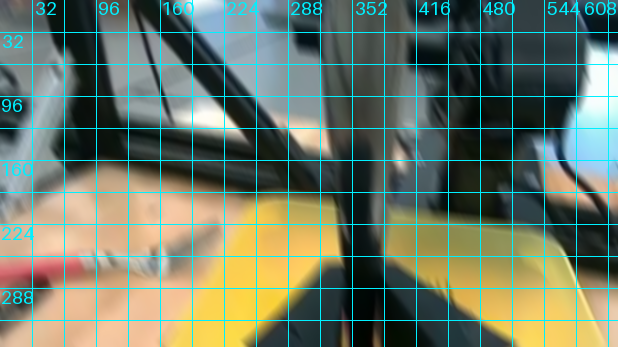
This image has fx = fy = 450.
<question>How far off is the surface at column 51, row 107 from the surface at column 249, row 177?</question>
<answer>18.4 cm.</answer>
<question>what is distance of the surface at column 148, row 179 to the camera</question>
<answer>43.4 cm.</answer>
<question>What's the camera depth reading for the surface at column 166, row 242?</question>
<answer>35.1 cm.</answer>
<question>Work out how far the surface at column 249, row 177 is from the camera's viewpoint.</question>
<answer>40.6 cm.</answer>
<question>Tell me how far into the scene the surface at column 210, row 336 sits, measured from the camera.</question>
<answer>23.4 cm.</answer>
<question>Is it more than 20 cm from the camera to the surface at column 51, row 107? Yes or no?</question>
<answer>Yes.</answer>
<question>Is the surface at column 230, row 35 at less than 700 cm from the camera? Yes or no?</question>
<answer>Yes.</answer>
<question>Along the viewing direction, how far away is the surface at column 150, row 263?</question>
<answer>32.4 cm.</answer>
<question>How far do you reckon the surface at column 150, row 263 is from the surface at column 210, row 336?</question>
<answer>11.2 cm.</answer>
